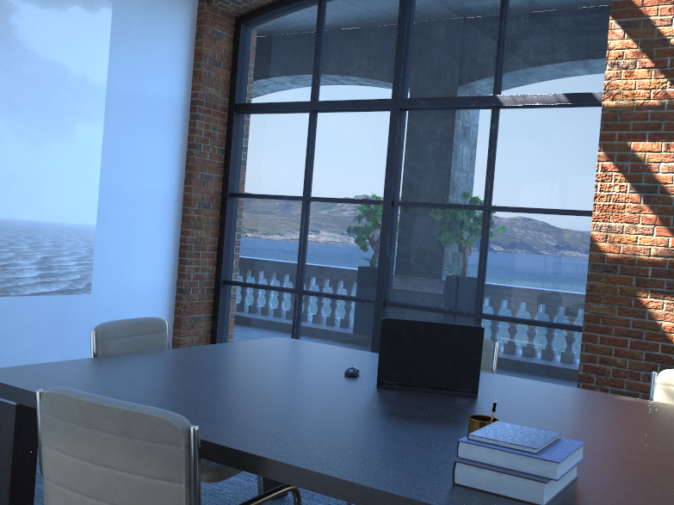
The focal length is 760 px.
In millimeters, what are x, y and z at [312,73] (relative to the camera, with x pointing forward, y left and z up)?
(6834, 222, 1602)

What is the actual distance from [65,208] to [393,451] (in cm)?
458

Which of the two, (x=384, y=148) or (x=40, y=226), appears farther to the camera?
(x=384, y=148)

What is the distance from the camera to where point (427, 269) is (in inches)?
242

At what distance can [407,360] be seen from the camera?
2913 millimetres

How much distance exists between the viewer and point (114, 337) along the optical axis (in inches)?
134

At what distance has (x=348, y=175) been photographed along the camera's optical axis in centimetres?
660

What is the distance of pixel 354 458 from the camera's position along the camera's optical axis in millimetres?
1992

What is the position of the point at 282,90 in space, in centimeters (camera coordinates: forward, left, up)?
(701, 50, 148)

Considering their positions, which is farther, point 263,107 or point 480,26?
point 263,107

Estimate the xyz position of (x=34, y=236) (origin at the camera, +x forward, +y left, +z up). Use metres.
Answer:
(5.76, 2.26, 0.12)

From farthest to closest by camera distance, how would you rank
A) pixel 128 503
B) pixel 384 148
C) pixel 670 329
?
pixel 384 148
pixel 670 329
pixel 128 503

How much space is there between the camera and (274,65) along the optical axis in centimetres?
707

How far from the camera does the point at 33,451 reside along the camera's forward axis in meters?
2.72

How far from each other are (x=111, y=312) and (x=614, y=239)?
403cm

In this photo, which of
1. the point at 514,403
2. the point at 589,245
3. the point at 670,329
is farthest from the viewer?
the point at 589,245

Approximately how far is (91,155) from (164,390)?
396cm

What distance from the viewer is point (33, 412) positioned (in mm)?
2709

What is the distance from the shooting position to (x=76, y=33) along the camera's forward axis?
592 centimetres

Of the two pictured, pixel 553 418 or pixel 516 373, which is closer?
pixel 553 418

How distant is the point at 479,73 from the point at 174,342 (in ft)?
11.8

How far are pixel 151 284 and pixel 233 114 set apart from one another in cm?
177

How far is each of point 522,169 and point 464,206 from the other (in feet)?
1.74
